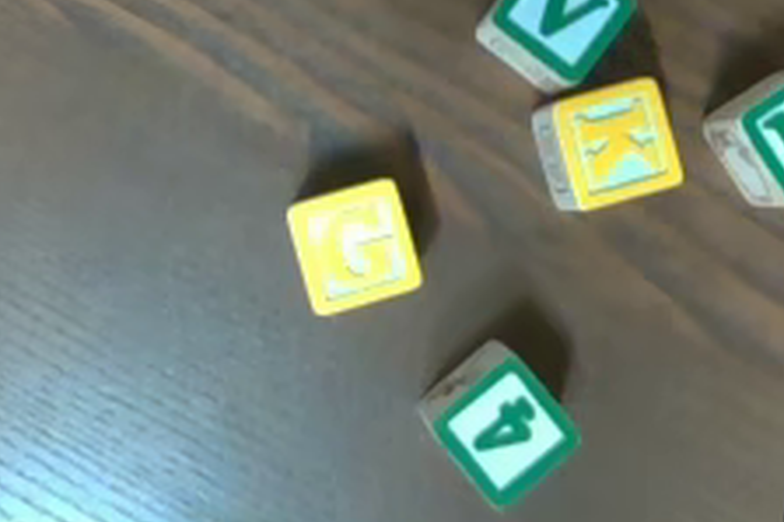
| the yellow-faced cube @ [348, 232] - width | 0.029 metres |
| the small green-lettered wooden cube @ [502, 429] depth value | 0.300 metres |
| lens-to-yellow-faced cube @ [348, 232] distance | 0.302 metres |
